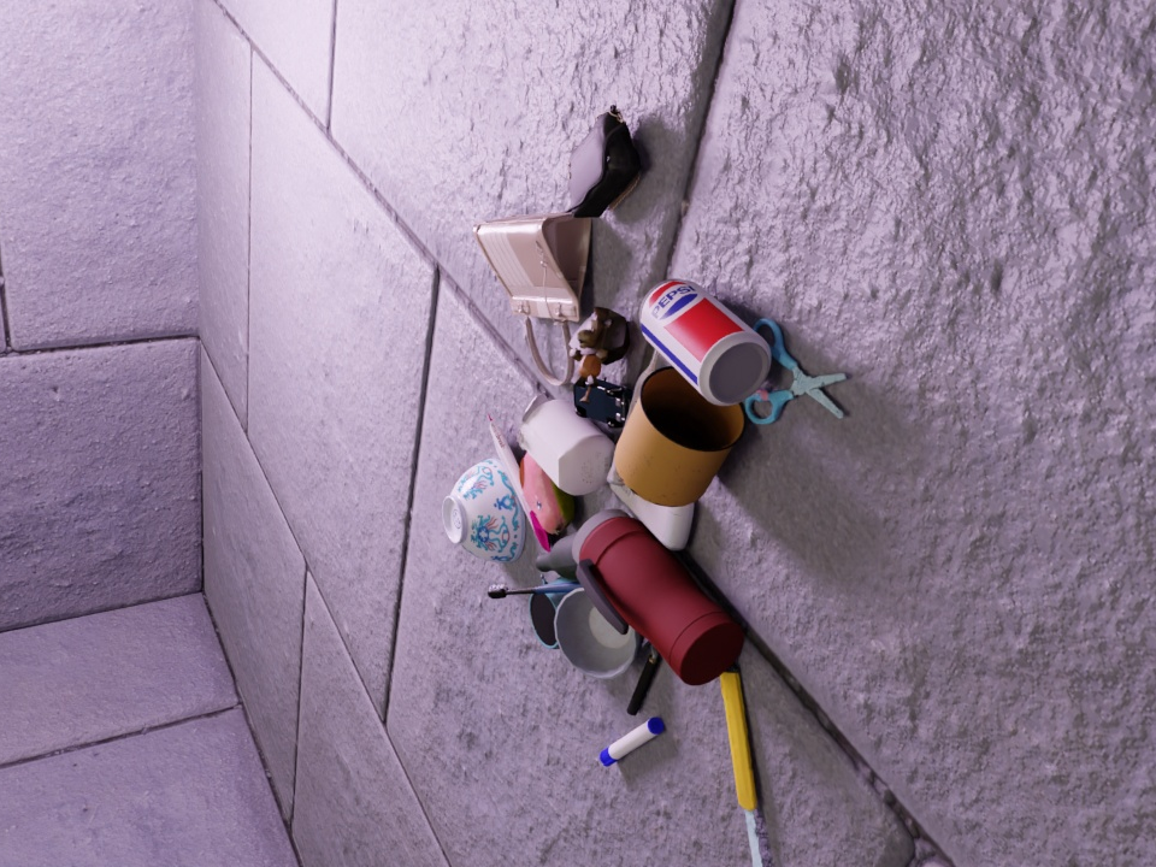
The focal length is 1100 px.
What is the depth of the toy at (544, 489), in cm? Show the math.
Edge pixels: (521, 461), (574, 515)
Physical size parallel to the image plane ≈ 9.0 cm
Size in pixels = √((574 - 521)² + (515 - 461)²) = 76 px
Distance = focal length · physical size / size in pixels = 1100 · 9.0 / 76 = 130.3 cm
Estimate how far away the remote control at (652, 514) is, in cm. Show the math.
Edge pixels: (606, 479), (694, 525)
Physical size parallel to the image plane ≈ 10.3 cm
Size in pixels = √((694 - 606)² + (525 - 479)²) = 99 px
Distance = focal length · physical size / size in pixels = 1100 · 10.3 / 99 = 114.4 cm
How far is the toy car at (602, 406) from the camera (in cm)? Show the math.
Edge pixels: (572, 393), (629, 409)
Physical size parallel to the image plane ≈ 6.4 cm
Size in pixels = √((629 - 572)² + (409 - 393)²) = 59 px
Distance = focal length · physical size / size in pixels = 1100 · 6.4 / 59 = 119.3 cm
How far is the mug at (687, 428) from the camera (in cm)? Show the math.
Edge pixels: (699, 392), (639, 496)
Physical size parallel to the image plane ≈ 11.3 cm
Size in pixels = √((699 - 639)² + (496 - 392)²) = 120 px
Distance = focal length · physical size / size in pixels = 1100 · 11.3 / 120 = 103.6 cm
